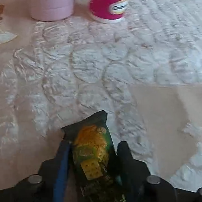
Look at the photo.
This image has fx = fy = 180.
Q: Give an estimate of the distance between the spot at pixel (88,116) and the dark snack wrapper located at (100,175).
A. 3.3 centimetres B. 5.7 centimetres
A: B.
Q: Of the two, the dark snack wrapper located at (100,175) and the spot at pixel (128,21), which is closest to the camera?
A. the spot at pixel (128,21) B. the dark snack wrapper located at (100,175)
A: B.
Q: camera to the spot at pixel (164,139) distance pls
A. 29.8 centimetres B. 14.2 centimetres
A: B.
